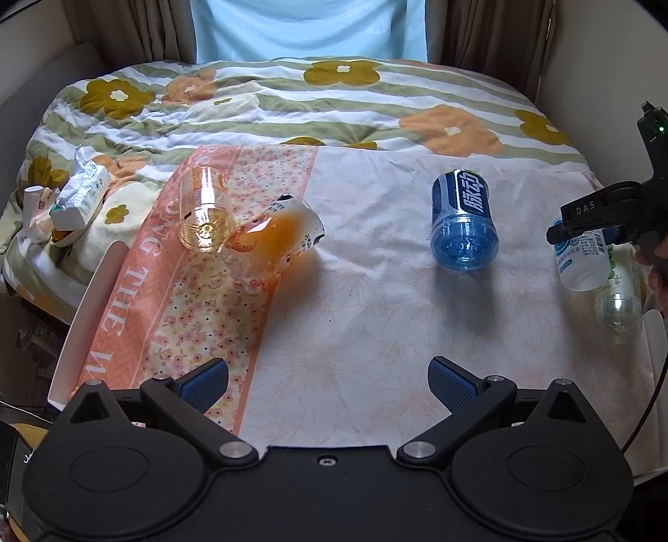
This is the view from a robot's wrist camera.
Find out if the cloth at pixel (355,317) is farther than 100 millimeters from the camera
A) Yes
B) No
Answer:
A) Yes
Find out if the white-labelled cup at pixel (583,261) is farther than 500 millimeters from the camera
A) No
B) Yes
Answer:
A) No
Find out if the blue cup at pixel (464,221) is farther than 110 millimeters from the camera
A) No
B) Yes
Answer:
B) Yes
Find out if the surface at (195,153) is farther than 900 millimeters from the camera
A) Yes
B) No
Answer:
B) No
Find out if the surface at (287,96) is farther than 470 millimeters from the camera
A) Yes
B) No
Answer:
A) Yes
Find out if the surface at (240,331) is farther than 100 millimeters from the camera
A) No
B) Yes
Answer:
B) Yes
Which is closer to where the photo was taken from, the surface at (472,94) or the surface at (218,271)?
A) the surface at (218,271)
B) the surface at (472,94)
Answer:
A) the surface at (218,271)
